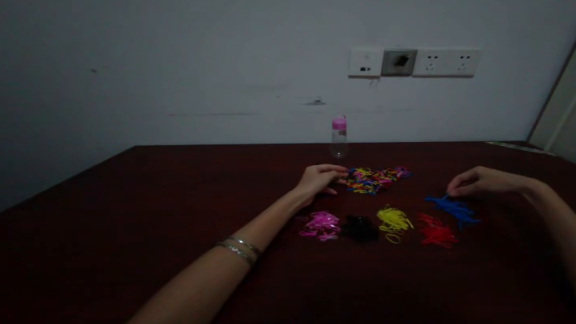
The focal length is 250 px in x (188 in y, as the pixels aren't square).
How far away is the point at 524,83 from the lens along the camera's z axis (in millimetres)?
556

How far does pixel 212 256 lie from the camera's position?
0.32 metres

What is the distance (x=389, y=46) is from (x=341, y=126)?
294mm

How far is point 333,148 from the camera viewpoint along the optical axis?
2.104 ft

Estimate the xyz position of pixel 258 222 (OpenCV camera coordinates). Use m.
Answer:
(-0.037, 0.108, 0.360)

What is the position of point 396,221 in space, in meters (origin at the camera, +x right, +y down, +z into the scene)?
(0.176, 0.127, 0.393)

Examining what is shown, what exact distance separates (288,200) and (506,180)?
1.108 ft

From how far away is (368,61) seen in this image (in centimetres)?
57.6

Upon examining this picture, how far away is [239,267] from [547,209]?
400mm

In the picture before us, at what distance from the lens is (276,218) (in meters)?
0.37

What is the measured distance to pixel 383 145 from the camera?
2.393 feet

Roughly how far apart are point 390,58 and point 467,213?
0.49 meters

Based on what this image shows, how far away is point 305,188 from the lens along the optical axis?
41.7cm

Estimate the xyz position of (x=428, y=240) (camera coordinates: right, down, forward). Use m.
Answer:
(0.210, 0.153, 0.355)

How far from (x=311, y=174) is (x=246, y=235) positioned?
0.17 metres

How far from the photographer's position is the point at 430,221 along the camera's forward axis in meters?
0.39

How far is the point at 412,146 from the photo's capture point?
71.8 centimetres

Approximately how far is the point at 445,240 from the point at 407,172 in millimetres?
211
